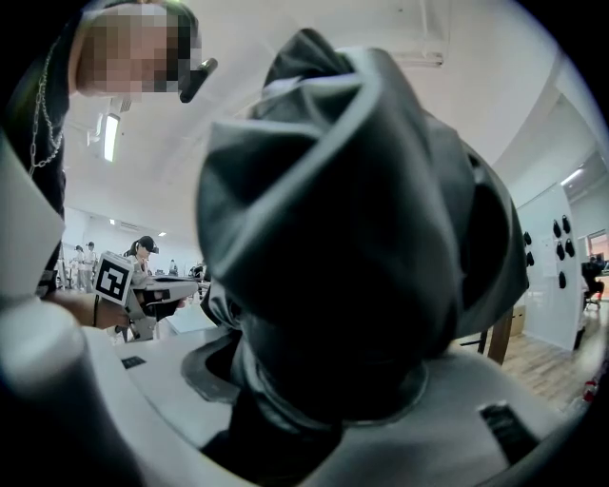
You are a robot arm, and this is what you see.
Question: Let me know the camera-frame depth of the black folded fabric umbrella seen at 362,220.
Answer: 7.1 centimeters.

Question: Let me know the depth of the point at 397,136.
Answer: 6.2 centimeters.

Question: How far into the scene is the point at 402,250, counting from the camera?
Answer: 6.8 centimeters.

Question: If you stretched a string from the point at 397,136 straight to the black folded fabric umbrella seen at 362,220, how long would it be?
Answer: 5.5 centimeters.

